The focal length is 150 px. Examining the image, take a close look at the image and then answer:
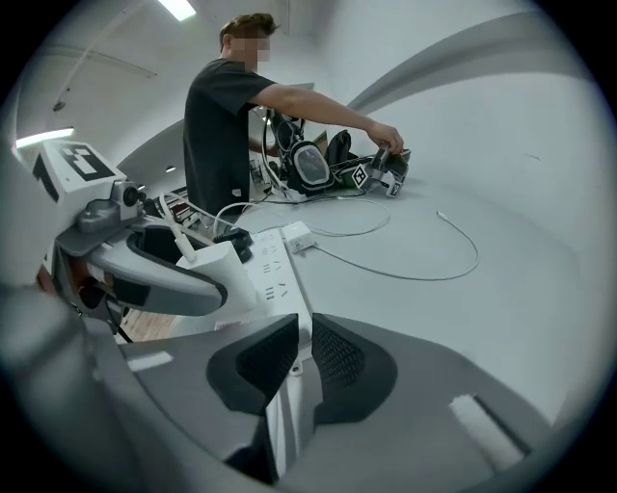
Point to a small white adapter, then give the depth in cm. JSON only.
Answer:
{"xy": [297, 234], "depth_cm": 24.9}

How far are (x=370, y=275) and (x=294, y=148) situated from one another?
0.46 metres

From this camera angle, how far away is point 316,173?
498 mm

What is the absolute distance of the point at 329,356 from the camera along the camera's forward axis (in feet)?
0.26

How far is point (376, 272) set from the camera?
7.45 inches

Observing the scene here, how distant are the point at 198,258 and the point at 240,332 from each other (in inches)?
2.73

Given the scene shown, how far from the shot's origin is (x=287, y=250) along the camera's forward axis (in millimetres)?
259

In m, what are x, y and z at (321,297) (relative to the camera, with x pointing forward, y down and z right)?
(0.170, 0.066, 0.014)

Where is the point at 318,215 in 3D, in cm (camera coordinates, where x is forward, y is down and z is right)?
(39.5, -7.7, 2.4)

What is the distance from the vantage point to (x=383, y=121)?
3.518 feet

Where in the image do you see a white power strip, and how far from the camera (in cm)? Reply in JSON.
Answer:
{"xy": [271, 276], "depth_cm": 16.9}

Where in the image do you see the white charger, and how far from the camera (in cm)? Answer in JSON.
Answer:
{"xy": [214, 267], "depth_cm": 9.8}

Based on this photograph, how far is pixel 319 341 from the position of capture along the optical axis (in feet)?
0.30

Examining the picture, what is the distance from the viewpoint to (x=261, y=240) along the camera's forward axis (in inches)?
9.92

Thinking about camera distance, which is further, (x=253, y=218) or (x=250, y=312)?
(x=253, y=218)

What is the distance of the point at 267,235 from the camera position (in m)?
0.27

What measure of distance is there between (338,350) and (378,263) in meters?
0.16

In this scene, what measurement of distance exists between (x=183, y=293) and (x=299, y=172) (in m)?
0.49

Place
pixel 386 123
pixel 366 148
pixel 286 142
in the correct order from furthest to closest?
pixel 366 148 → pixel 386 123 → pixel 286 142

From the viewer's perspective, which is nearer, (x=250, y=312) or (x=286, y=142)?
(x=250, y=312)
